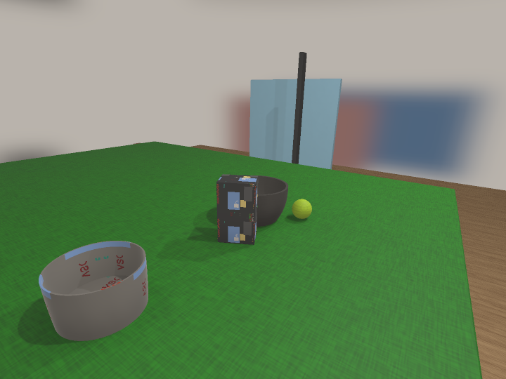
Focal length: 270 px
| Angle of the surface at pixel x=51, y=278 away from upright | 2 deg |
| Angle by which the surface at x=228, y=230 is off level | 90 deg |
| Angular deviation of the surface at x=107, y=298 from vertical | 2 deg |
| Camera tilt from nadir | 71 deg |
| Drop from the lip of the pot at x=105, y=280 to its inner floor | 0.049 m |
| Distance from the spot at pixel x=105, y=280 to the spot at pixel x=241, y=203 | 0.210 m |
